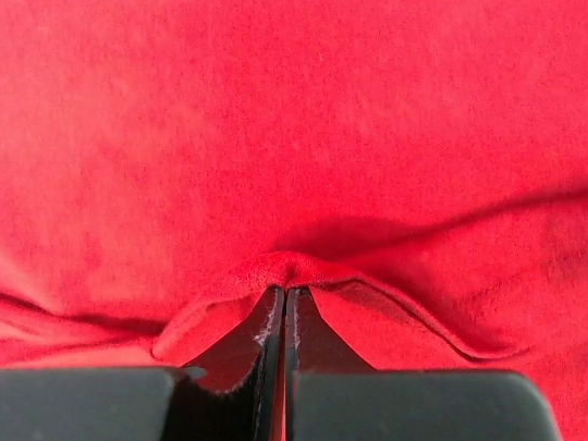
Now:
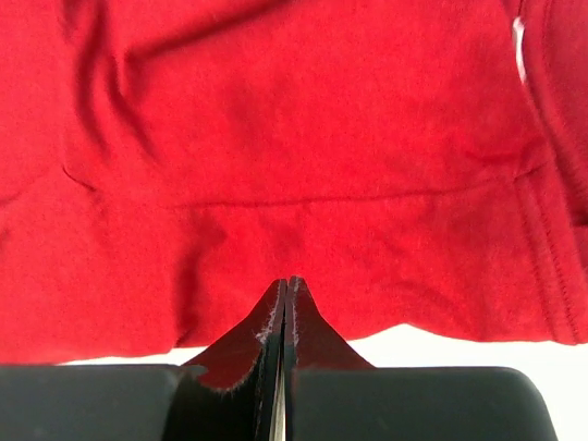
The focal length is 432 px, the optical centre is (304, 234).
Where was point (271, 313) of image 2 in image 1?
on the gripper
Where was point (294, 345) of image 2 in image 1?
on the gripper
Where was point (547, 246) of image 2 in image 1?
out of view
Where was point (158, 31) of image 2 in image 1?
hidden
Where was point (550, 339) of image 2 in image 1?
out of view
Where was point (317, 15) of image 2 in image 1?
hidden
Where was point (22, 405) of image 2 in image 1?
on the gripper
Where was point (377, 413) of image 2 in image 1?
on the gripper
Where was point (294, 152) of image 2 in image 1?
out of view
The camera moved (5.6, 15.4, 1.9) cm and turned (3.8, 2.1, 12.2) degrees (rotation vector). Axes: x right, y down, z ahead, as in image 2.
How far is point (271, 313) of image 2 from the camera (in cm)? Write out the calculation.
Same point in image 1: it moves with the camera, so can't triangulate
Depth ≈ 11.1 cm
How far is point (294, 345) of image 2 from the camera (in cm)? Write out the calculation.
Same point in image 1: it moves with the camera, so can't triangulate
Depth ≈ 8.9 cm
